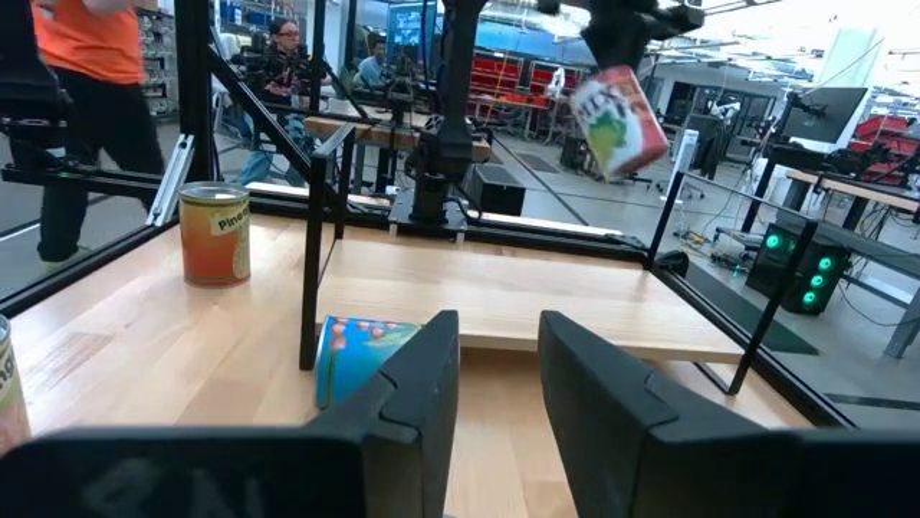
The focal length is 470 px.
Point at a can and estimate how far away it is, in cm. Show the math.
Location: (212, 200)
Edges: (214, 182), (214, 287)
Size in the image = 287 − 182 = 105 px
Actual size ≈ 11.0 cm
Distance from the camera = focal length × actual size ÷ size in the image = 470 × 11.0 ÷ 105 = 49.2 cm
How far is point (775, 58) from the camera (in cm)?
352.1
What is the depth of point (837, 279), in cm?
287.8
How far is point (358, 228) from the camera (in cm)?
74.0
